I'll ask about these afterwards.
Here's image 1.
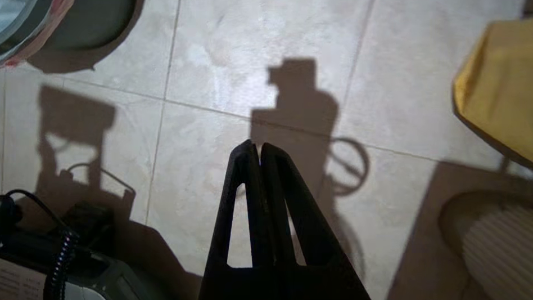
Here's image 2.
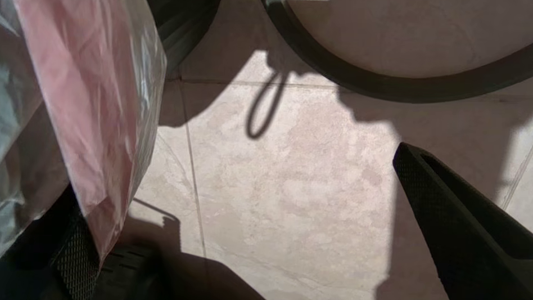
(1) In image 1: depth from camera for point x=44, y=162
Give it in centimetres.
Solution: Along the camera's viewing axis, point x=44, y=162 is 67.0 centimeters out.
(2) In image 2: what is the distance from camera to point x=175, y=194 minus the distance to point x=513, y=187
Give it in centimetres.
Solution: The additional distance from the camera to point x=175, y=194, beyond point x=513, y=187, is 8.3 centimeters.
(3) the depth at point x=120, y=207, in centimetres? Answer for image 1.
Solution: Point x=120, y=207 appears at a camera distance of 68.4 centimeters.
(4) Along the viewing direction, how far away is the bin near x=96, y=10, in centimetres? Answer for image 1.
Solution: The distance from the camera to the bin near x=96, y=10 is 47.5 centimeters.
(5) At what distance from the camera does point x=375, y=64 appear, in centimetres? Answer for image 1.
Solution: Measured from the camera, point x=375, y=64 is 61.6 centimeters away.
